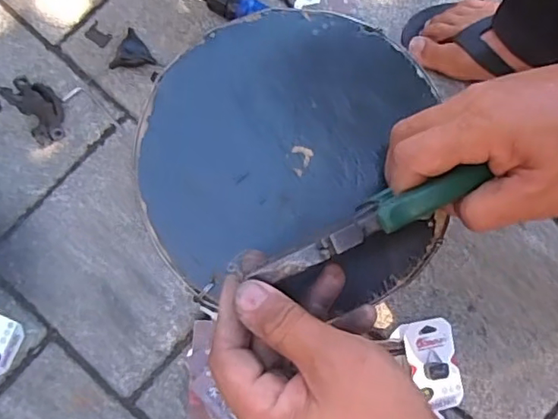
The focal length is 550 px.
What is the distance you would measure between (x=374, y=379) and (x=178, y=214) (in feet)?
0.622

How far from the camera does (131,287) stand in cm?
66.4

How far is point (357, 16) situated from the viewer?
0.728 metres

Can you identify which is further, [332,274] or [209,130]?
[209,130]

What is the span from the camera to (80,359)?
652 millimetres

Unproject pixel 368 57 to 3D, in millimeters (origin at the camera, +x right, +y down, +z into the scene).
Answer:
(67, -114, 412)

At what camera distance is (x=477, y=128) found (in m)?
0.302

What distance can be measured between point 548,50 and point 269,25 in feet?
1.186

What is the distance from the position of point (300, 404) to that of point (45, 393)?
0.478 meters

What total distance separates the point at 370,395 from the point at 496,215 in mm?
128

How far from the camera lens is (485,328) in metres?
0.651

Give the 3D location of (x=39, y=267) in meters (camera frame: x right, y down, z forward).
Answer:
(-0.289, 0.069, 0.669)

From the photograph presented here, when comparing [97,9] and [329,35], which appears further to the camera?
[97,9]

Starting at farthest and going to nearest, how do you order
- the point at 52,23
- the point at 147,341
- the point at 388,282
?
the point at 52,23
the point at 147,341
the point at 388,282

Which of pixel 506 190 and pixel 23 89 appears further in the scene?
pixel 23 89

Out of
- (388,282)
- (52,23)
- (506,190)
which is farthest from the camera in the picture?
(52,23)

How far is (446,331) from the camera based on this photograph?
2.118 ft

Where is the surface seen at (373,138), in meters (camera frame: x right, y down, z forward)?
(0.070, -0.052, 0.404)

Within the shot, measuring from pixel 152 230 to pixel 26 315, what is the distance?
0.353 metres

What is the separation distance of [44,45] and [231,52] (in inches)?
16.83

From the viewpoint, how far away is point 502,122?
0.299m

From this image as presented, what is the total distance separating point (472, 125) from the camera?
304 millimetres

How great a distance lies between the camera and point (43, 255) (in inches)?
26.46
